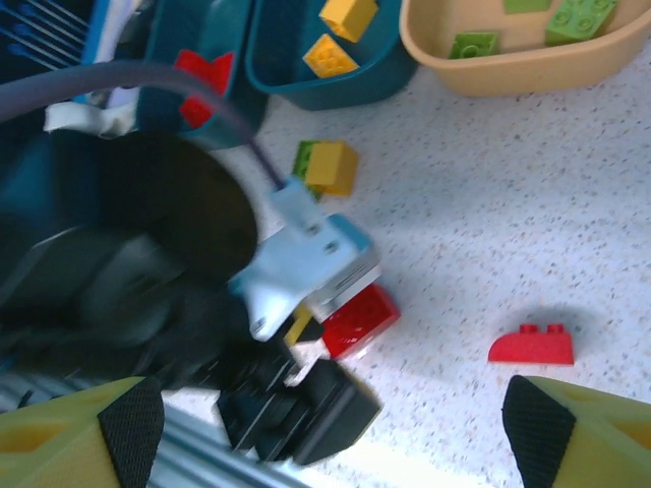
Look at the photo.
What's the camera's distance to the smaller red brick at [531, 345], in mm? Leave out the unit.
241
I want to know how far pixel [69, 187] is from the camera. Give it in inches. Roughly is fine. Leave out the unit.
4
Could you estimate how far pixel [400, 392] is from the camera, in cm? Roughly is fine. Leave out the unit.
31
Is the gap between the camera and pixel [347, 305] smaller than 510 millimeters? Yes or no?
Yes.
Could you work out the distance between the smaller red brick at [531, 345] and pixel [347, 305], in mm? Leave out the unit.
135
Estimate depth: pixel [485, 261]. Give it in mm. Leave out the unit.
294
